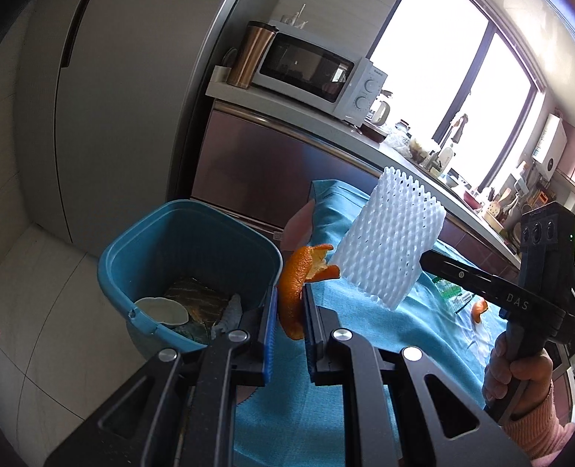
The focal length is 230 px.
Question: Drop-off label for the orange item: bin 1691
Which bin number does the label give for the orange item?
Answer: The label says the orange item goes in bin 1691.

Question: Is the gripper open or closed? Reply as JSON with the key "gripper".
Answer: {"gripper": "open"}

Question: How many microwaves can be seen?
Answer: One microwave.

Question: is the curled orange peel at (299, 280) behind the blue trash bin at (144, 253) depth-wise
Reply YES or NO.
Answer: NO.

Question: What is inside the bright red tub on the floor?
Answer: The tub is blue, not red.

